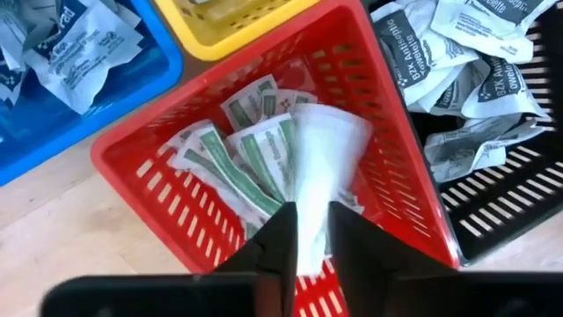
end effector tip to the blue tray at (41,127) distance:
14 centimetres
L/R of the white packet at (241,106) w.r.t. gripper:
left
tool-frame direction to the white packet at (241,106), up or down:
up
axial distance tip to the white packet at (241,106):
6 centimetres
